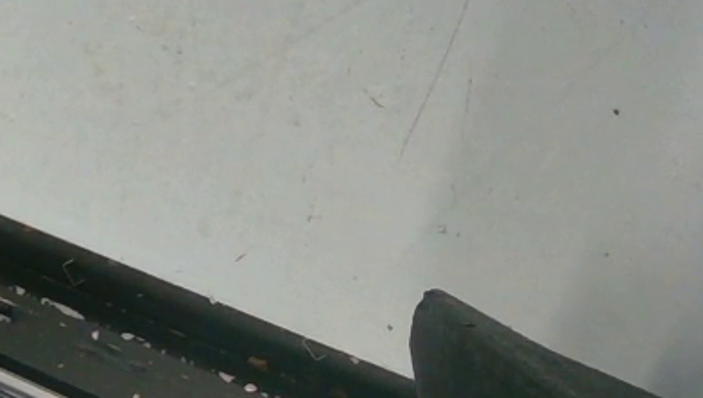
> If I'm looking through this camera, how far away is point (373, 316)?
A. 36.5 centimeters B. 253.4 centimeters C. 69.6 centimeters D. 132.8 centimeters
A
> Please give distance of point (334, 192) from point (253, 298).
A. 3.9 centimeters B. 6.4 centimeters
B
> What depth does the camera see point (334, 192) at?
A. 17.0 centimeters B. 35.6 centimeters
B
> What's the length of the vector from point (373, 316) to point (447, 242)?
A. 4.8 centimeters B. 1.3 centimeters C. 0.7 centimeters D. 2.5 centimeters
A
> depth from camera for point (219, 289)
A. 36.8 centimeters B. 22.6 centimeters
A
